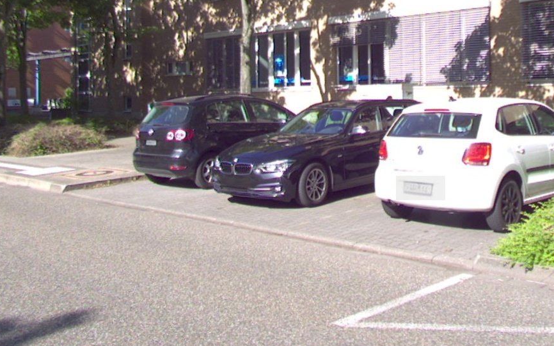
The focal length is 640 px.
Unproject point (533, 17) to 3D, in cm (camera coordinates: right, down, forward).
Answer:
(731, -427, 1732)

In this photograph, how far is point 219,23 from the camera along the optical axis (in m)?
27.8

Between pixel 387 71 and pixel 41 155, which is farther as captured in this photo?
pixel 387 71

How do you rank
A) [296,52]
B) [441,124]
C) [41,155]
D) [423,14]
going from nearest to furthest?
[441,124] → [41,155] → [423,14] → [296,52]

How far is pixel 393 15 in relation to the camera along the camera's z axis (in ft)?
68.1

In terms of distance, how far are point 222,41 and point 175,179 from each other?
17597 millimetres

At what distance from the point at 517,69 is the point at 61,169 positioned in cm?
1261

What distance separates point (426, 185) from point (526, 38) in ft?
41.0

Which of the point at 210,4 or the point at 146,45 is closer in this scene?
the point at 210,4

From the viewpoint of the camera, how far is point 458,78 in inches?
764

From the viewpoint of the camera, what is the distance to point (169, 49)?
101 ft

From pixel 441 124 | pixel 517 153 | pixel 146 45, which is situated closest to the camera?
pixel 517 153

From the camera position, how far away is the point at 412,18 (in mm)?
20572

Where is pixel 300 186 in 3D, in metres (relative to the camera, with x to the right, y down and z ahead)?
(0.33, 0.17, 8.86)

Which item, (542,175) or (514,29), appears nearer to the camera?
(542,175)

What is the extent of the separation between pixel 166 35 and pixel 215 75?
3.88 metres

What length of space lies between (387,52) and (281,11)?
5572 millimetres

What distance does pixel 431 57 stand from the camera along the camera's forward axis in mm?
19924

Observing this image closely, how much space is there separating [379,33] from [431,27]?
2.16 metres

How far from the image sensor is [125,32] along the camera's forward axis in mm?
26734

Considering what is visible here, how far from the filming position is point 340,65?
23340 millimetres

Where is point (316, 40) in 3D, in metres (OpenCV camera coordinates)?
(1.52, -4.85, 23.69)

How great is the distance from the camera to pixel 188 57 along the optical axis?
29.6 meters
